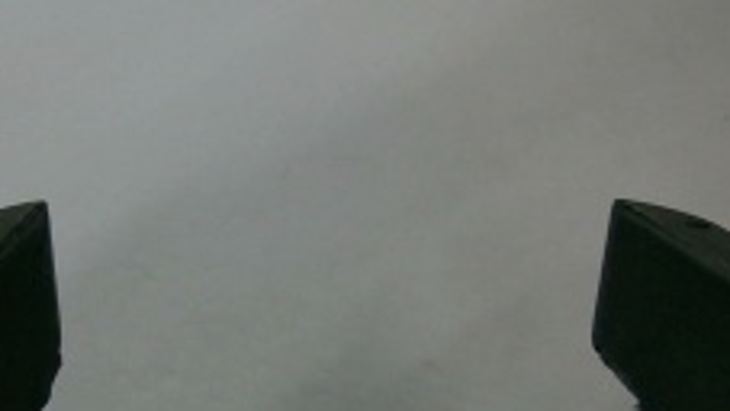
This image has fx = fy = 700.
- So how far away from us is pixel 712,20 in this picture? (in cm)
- In camera coordinates, pixel 712,20 has a depth of 19.3 cm.
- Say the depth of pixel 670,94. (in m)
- From where the picture was taken, pixel 670,94 is about 0.181 m away.
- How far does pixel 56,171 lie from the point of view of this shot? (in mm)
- Pixel 56,171 is at a depth of 173 mm.
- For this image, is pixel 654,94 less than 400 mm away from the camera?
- yes
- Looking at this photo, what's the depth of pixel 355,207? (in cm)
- The depth of pixel 355,207 is 16.6 cm.
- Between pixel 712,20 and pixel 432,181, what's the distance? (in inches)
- Pixel 712,20 and pixel 432,181 sit about 3.5 in from each other.
